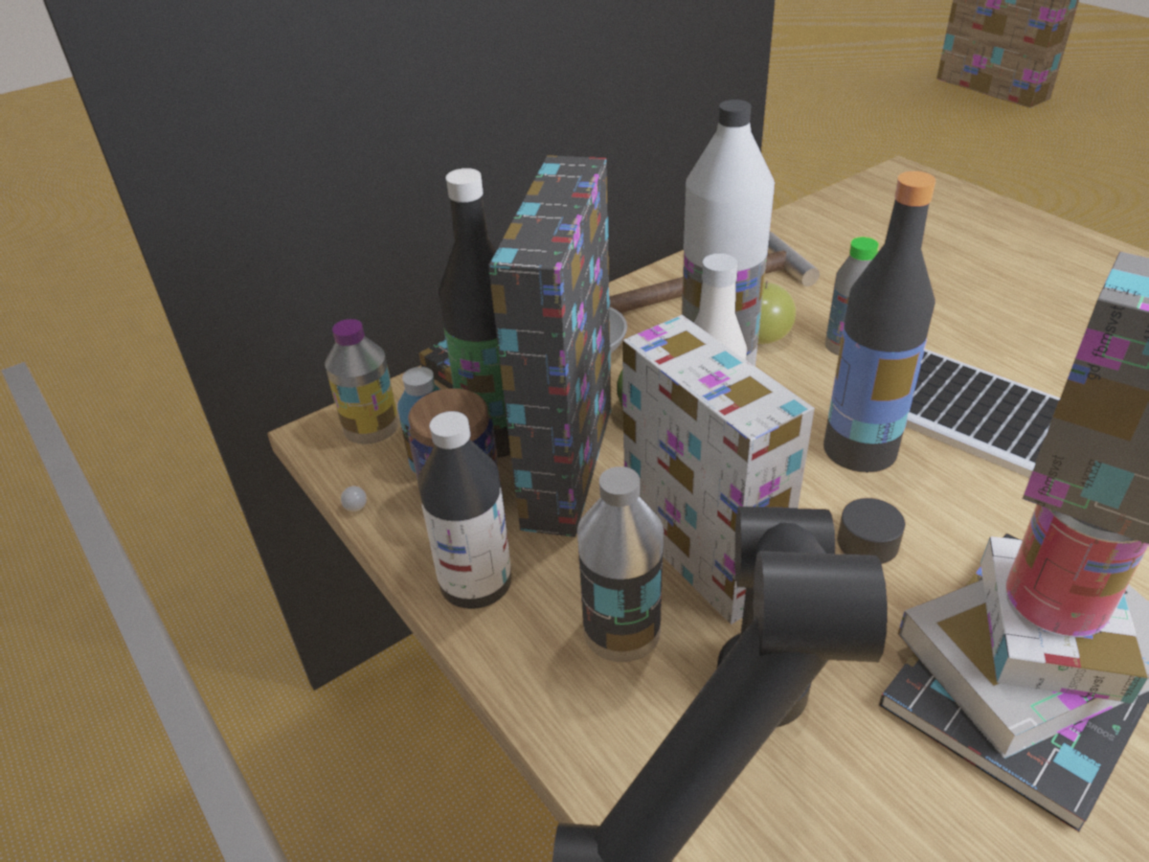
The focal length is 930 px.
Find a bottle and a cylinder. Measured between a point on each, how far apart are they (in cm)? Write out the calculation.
Bottle: at (729, 218), depth ≈ 91.7 cm
Cylinder: at (871, 529), depth ≈ 83.9 cm
Difference across the image ≈ 32.1 cm
Depth difference = 91.7 - 83.9 = 7.8 cm
Total distance = √(difference across the image² + depth difference²) = √(32.1² + 7.8²) = 33.0 cm
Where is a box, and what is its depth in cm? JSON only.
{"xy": [708, 447], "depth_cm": 72.1}
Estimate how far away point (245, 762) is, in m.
1.657
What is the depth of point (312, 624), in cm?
167.2
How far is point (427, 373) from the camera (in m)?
0.916
